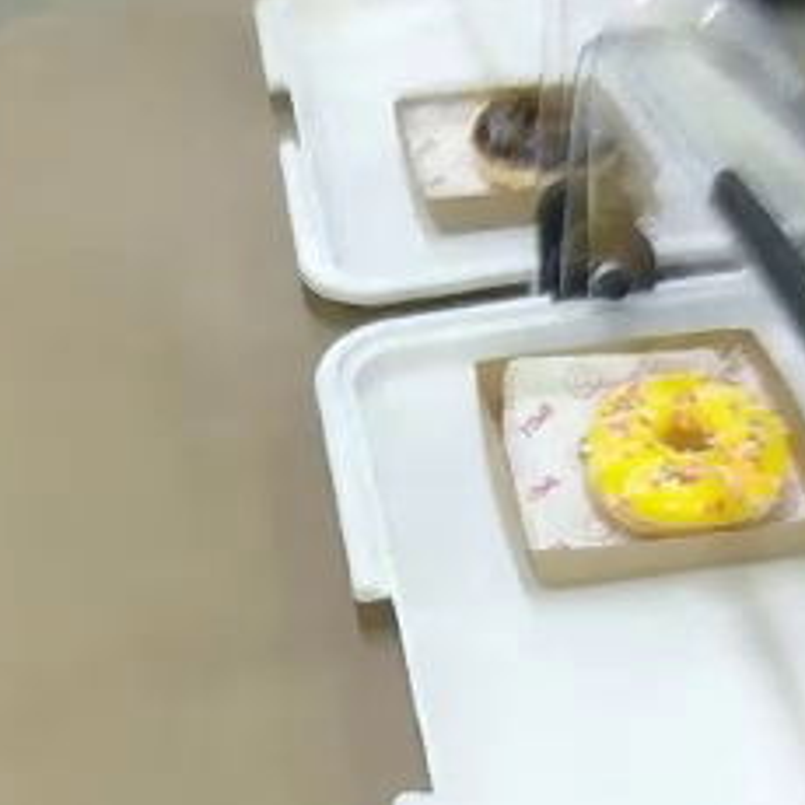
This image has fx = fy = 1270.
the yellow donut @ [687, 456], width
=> Roughly 9 centimeters.
